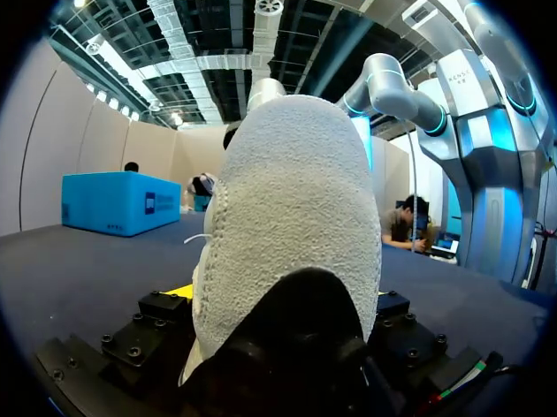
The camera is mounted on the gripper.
Can you see whether the point at (270,300) or the point at (410,92) is farther from the camera?
point at (410,92)

Can you see whether the point at (188,200) or the point at (201,100) is farther from the camera?
point at (201,100)

Can you see whether the point at (140,109) or the point at (423,281) is farther from the camera?
point at (140,109)

Depth estimate for the point at (402,97), please. (Unit: mm) Leave out the unit.
346

How far is the point at (402,97) away from the point at (270,300) (mm)? Leave out the unit.
545

